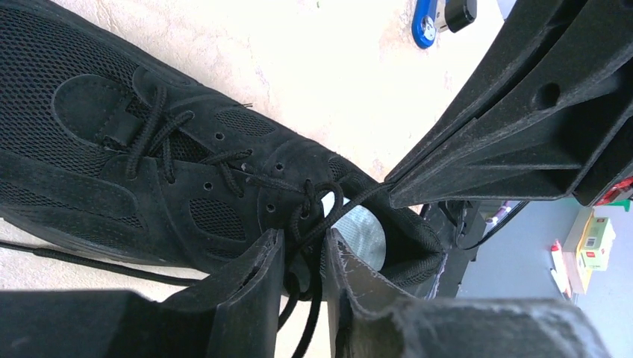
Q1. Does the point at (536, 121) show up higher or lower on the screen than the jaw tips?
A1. Higher.

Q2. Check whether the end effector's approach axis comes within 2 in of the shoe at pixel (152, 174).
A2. No.

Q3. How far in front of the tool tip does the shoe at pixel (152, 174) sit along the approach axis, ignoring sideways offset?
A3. 0.5 in.

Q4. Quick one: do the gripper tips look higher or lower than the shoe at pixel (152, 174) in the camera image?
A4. Lower.

